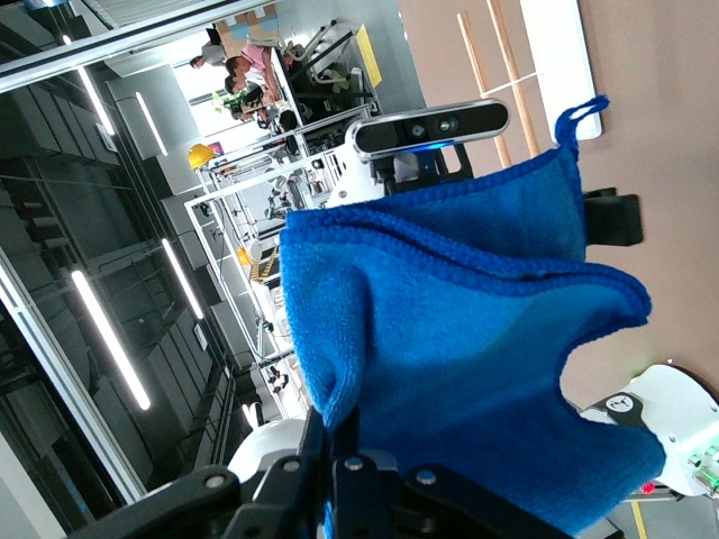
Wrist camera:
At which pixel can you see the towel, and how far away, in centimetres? (451, 337), 15 cm
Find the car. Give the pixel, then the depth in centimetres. No car visible.
